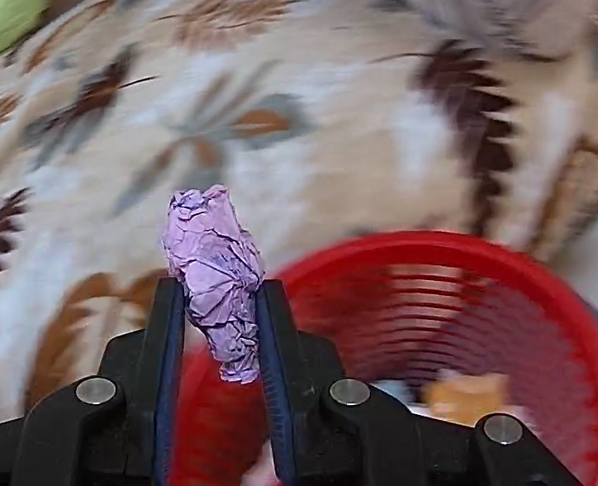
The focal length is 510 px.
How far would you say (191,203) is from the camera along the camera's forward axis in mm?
126

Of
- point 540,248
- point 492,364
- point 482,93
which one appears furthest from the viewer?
point 540,248

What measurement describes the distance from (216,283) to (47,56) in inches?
24.00

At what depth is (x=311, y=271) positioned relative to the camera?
0.869 ft

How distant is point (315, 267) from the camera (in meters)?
0.264

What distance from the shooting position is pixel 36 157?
16.80 inches

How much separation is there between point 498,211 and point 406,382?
0.411 ft

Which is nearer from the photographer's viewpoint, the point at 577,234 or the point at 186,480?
the point at 186,480

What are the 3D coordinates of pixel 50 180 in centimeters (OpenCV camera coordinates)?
(-21.0, -4.9, 39.3)

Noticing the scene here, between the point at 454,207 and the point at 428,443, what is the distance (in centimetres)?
24.6

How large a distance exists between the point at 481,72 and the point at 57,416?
342 mm

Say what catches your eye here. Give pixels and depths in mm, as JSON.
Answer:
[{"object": "crumpled purple paper", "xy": [219, 275], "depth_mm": 116}, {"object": "red plastic basket", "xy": [495, 316], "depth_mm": 259}]

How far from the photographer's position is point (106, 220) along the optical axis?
340mm

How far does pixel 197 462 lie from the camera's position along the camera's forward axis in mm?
232

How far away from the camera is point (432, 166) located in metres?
0.307

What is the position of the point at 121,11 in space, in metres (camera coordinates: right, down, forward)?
(-0.226, -0.297, 0.576)

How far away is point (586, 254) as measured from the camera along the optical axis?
2.198ft

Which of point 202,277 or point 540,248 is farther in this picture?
point 540,248
